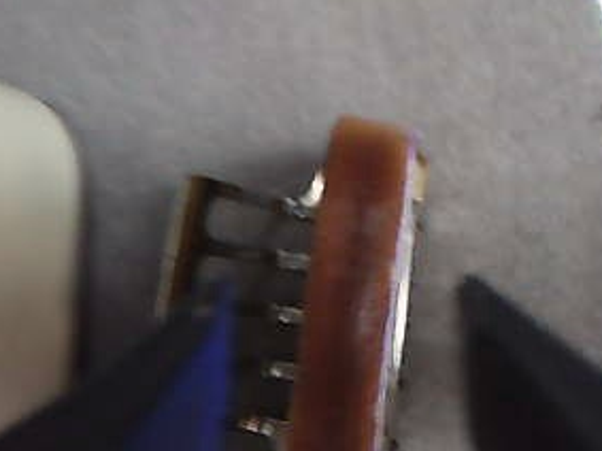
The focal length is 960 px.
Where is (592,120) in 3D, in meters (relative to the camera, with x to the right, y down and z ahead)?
(0.099, -0.035, 0.321)

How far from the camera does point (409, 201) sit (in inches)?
8.37

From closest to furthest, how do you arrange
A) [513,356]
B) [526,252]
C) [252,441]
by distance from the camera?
[513,356] < [526,252] < [252,441]

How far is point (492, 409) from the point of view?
0.12m

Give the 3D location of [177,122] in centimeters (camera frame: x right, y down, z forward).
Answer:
(-4.8, -4.0, 37.6)

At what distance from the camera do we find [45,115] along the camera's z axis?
1.192 ft

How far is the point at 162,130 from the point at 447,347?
138mm

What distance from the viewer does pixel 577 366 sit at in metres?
0.10

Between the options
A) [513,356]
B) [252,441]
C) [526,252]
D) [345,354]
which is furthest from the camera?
[252,441]

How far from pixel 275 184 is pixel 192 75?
0.06 metres

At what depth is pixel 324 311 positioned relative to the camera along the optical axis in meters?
0.20

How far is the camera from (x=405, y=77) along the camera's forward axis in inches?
13.63

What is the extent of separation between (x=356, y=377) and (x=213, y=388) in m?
0.08

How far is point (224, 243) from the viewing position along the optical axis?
13.78 inches

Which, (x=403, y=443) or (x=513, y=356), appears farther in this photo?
(x=403, y=443)

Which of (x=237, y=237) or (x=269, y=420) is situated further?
(x=237, y=237)

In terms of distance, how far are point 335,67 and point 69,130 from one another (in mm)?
114

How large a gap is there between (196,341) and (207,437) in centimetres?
1.5

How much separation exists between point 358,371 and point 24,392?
0.17m

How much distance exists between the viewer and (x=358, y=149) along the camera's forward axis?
20.5 cm

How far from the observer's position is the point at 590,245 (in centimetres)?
31.8

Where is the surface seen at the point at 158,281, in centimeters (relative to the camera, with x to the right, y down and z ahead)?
(-5.4, 2.1, 37.2)

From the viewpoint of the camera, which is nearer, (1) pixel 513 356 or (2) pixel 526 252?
(1) pixel 513 356
